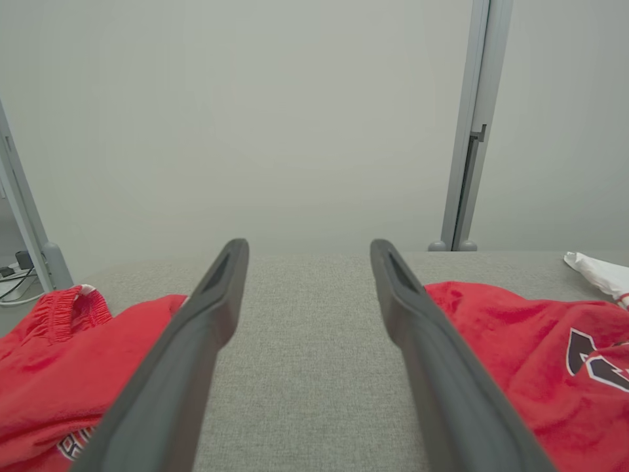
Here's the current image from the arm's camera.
Depth of the spot at (567, 200) from the viewer, in m? Tell me briefly. -> Roughly 0.691 meters.
What margin of depth does the spot at (600, 220) have over the spot at (586, 381), in m? Tell me briefly. -> About 0.492 meters.
distance from the spot at (93, 105) to the spot at (153, 207), in m? Tell me briefly. -> About 0.244 meters apart.
Can you tell how far the spot at (93, 105) is from the camera, in m? Tell me briefly. -> Maybe 0.657 meters.
